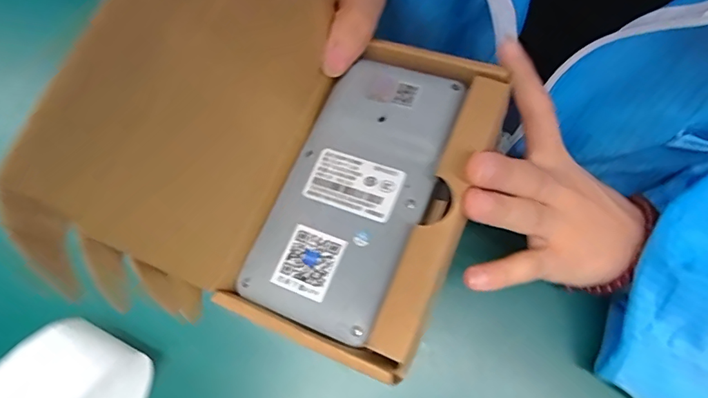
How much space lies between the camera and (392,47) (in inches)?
8.59

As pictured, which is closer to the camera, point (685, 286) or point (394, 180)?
point (394, 180)

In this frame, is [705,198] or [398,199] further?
[705,198]

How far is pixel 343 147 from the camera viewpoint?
210 mm

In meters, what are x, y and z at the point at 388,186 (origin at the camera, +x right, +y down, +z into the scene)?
(0.014, -0.005, 0.200)

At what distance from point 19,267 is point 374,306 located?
26.26 inches

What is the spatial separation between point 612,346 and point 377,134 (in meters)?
0.177

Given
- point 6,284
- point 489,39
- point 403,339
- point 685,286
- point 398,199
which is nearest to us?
point 403,339

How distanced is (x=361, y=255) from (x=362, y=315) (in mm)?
24

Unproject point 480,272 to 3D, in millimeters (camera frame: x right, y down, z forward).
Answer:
(54, 31, 204)

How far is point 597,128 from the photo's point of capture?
252 millimetres

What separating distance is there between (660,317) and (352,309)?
159mm

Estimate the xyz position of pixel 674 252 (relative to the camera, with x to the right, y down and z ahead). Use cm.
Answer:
(15.4, 2.6, 22.9)

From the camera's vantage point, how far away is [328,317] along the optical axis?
0.602 feet

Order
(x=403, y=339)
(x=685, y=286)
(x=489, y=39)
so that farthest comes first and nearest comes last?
(x=489, y=39) > (x=685, y=286) > (x=403, y=339)

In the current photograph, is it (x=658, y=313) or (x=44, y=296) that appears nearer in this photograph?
(x=658, y=313)

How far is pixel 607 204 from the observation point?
0.790 feet

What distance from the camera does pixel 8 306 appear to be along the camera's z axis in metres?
0.653

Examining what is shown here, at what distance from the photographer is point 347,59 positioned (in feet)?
0.700

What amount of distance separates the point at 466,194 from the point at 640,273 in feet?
0.385

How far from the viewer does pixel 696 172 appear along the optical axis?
26.2cm

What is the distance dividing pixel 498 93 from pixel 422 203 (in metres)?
0.056

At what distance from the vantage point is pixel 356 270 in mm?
189
